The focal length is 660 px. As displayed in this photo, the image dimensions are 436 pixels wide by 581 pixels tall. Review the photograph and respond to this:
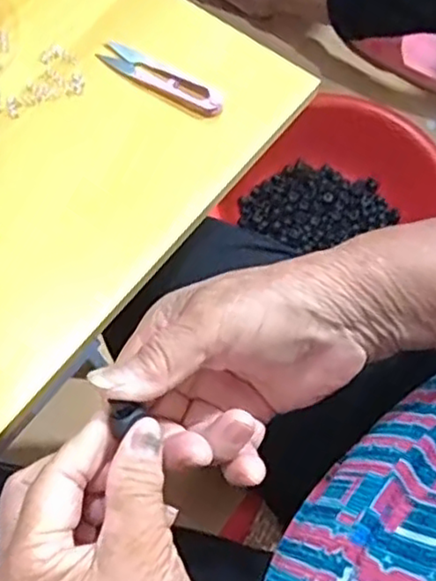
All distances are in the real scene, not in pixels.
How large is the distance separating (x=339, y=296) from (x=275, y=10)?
1002 millimetres

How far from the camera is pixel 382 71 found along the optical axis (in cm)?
116.8

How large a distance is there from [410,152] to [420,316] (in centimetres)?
75.2

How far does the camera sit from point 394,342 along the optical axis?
30.2 cm

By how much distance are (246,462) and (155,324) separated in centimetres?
7.4

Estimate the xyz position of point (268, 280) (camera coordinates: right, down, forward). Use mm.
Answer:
(21, -4, 281)

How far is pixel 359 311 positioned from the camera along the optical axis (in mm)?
287

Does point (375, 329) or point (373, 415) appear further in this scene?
point (373, 415)

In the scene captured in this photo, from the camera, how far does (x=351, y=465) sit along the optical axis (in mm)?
351

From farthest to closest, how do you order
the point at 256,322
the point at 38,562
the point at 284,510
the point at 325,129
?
the point at 325,129 > the point at 284,510 > the point at 256,322 > the point at 38,562

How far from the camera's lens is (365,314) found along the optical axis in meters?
0.288

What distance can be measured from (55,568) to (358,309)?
6.32 inches

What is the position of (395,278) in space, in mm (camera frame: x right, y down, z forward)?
(74, -4, 285)

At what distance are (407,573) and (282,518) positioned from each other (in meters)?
0.210

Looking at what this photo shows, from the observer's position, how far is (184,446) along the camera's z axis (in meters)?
0.287

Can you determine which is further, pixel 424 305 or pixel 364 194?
pixel 364 194

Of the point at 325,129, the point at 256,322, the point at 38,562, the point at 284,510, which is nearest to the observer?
the point at 38,562

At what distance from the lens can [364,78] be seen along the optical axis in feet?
3.905

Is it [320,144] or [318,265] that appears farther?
[320,144]

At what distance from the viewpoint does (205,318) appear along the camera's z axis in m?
0.270

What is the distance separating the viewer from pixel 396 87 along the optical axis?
1.175 metres

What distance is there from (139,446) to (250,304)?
7.4cm

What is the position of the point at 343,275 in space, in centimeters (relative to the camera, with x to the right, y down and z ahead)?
(5.2, -0.6, 28.5)
